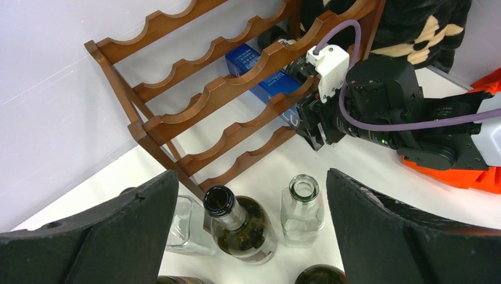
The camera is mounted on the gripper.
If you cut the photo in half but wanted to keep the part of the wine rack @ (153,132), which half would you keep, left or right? left
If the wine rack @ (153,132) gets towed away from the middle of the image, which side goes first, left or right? left
